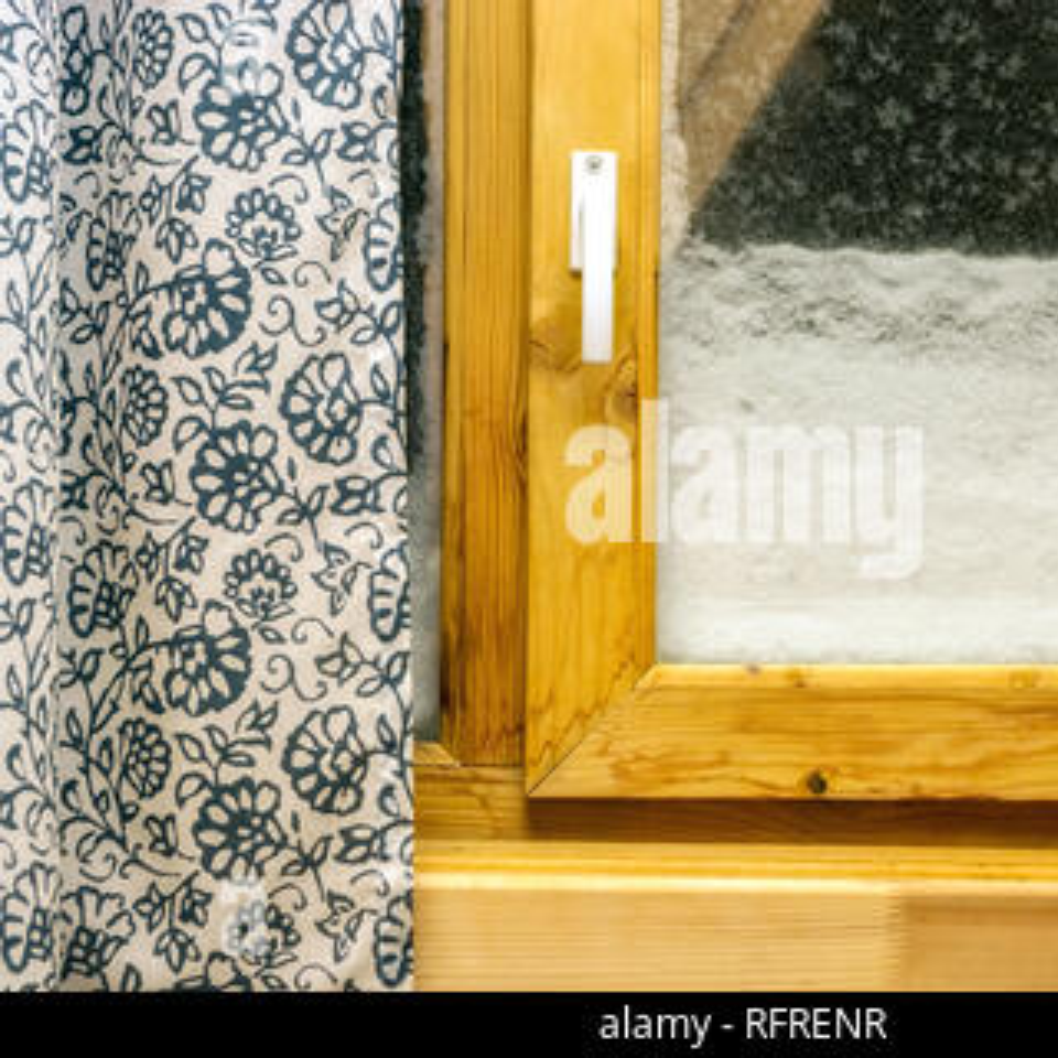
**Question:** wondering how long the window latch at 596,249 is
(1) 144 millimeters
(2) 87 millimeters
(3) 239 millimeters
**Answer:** 1

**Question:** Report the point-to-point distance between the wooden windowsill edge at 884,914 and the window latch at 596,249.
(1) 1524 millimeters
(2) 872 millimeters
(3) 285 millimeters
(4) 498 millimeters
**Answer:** 4

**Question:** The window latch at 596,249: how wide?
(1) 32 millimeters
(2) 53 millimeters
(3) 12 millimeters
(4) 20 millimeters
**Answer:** 1

